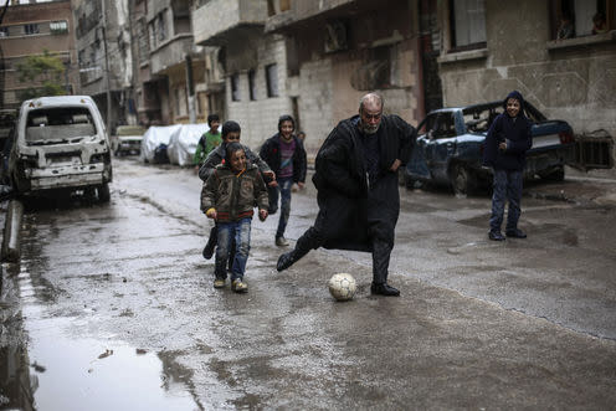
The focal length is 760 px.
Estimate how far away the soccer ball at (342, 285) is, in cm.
635.9
